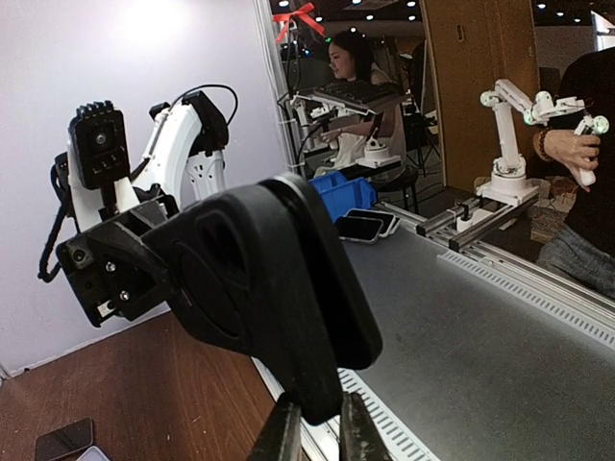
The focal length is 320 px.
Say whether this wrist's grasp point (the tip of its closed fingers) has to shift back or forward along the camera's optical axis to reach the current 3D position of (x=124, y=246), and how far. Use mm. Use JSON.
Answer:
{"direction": "forward", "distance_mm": 67}

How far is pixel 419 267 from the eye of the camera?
2.250 ft

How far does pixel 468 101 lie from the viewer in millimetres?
2396

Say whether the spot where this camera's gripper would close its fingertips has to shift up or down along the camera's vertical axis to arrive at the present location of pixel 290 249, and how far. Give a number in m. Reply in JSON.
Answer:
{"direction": "up", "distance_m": 0.051}

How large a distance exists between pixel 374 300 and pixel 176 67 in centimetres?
65.8

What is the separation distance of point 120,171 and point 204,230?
133 millimetres

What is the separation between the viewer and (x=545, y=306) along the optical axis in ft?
1.586

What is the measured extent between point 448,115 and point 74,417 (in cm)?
315.3

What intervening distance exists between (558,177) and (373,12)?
314.9cm

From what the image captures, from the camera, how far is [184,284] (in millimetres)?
145

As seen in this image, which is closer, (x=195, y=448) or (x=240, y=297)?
(x=240, y=297)

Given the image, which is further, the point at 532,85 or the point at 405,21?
the point at 405,21

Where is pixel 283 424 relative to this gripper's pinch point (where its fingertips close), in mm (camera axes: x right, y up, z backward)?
(-9, 6, 20)

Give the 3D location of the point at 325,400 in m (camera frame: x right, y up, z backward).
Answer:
(0.002, -0.045, -0.083)

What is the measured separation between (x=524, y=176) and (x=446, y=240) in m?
0.329

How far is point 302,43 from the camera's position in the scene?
0.526 metres

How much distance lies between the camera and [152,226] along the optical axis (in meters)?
0.177

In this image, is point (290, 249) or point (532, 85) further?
point (532, 85)

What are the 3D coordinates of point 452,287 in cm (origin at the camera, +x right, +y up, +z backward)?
(26.8, -9.2, -59.9)

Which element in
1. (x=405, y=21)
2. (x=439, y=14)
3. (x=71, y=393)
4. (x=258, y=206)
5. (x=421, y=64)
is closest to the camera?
(x=258, y=206)

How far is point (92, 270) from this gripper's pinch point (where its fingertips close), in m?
0.173

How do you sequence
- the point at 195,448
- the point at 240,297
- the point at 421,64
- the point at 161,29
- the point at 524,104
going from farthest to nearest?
1. the point at 421,64
2. the point at 524,104
3. the point at 161,29
4. the point at 195,448
5. the point at 240,297

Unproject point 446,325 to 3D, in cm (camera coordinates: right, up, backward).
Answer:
(22.4, -14.5, -51.6)

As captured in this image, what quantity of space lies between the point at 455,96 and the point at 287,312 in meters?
2.989

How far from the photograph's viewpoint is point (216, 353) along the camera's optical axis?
0.567 metres

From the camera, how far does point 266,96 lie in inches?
28.42

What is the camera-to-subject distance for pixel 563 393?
0.329 m
